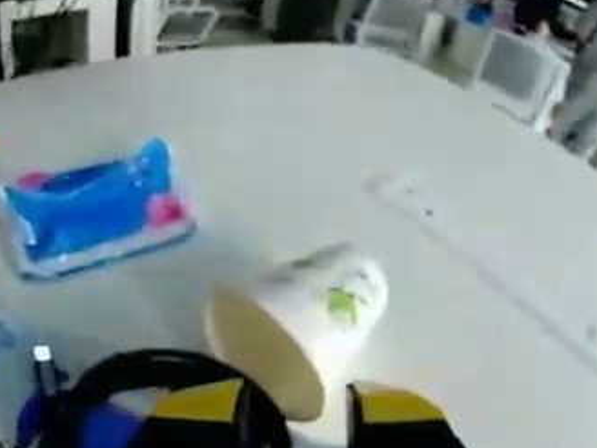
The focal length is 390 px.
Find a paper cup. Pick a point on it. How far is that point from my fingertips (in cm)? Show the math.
Where the fingertips would meet: at (324, 371), depth ≈ 12.8 cm
Paper cup: at (292, 326), depth ≈ 14.6 cm
Ahead = object depth - fingertip depth = 14.6 - 12.8 = 1.8 cm
Right of the fingertips ≈ -1.1 cm
Down from the fingertips ≈ -1.1 cm
Distance = √(ahead² + right² + down²) = √(1.8² + (-1.1)² + (-1.1)²) = 2.4 cm
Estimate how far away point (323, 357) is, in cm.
14.5
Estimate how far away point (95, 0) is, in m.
1.449
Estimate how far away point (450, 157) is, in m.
0.463
